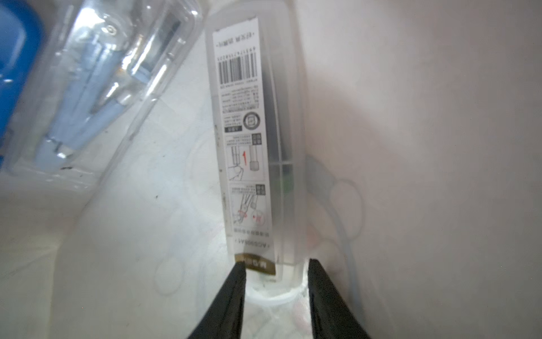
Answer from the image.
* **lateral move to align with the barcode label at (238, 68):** Left 0.016 m
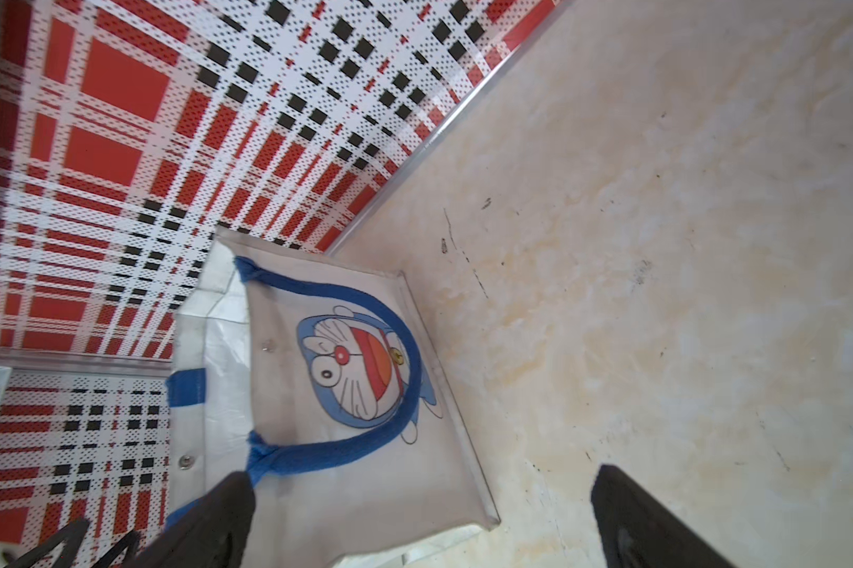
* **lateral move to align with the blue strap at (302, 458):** Left 0.074 m
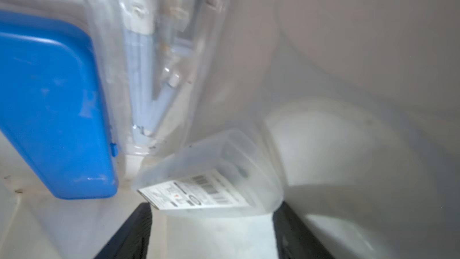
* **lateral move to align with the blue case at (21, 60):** Left 0.081 m
